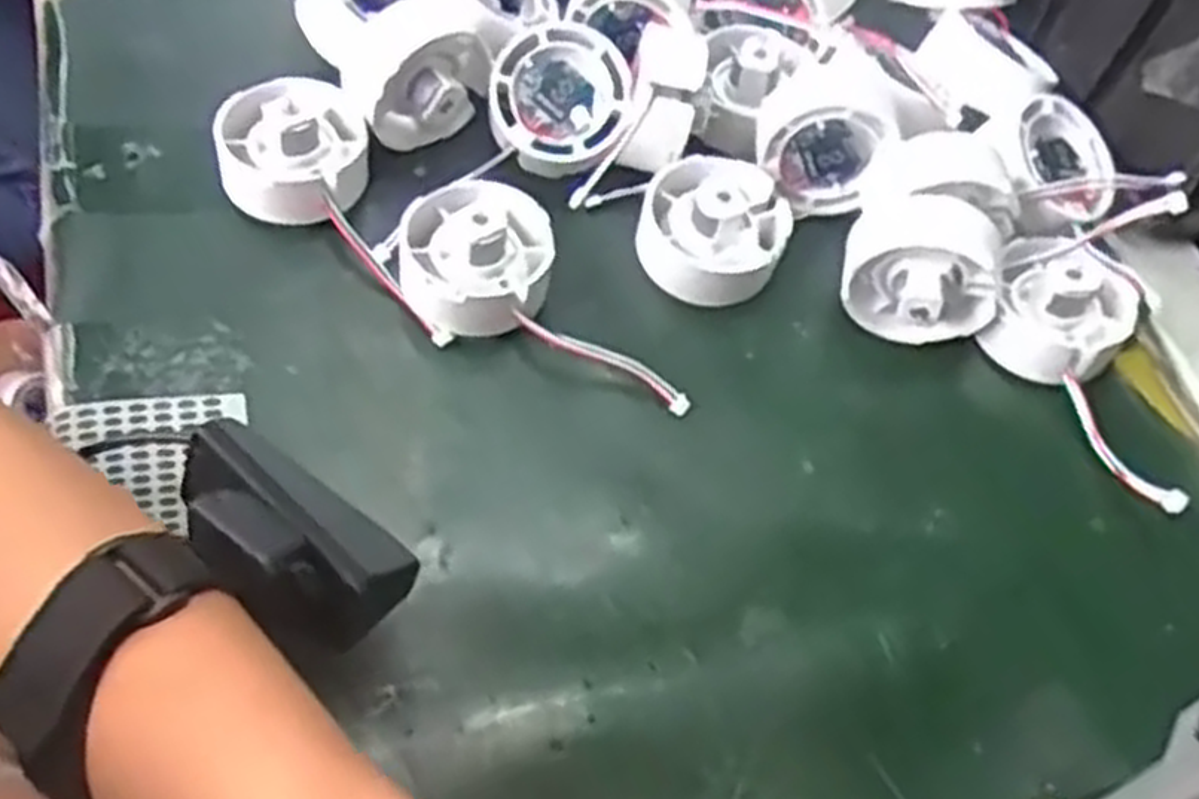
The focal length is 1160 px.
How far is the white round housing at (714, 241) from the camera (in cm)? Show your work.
Edge pixels: (636, 231), (793, 231)
Physical span ≈ 6.0 cm
Apparent span = 793 − 636 = 157 px
Depth = focal length × physical span ÷ apparent span = 1160 × 6.0 ÷ 157 = 44.3 cm
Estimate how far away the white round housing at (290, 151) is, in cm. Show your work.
Edge pixels: (214, 146), (369, 146)
Physical span ≈ 5.8 cm
Apparent span = 369 − 214 = 155 px
Depth = focal length × physical span ÷ apparent span = 1160 × 5.8 ÷ 155 = 43.4 cm
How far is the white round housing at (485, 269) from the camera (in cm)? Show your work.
Edge pixels: (397, 254), (556, 254)
Physical span ≈ 5.7 cm
Apparent span = 556 − 397 = 159 px
Depth = focal length × physical span ÷ apparent span = 1160 × 5.7 ÷ 159 = 41.6 cm
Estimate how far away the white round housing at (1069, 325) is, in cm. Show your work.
Edge pixels: (1105, 255), (1007, 372)
Physical span ≈ 5.7 cm
Apparent span = √((1105 − 1007)² + (372 − 255)²) = 153 px
Depth = focal length × physical span ÷ apparent span = 1160 × 5.7 ÷ 153 = 43.2 cm
